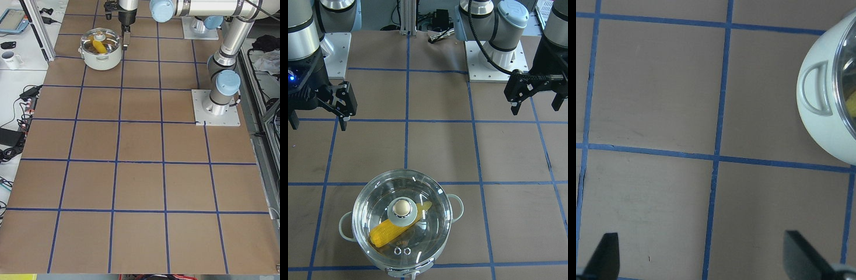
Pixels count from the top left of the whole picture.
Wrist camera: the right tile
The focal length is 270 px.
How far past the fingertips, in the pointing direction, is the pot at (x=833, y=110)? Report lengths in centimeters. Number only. 19.6
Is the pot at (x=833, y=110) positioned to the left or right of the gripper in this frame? right
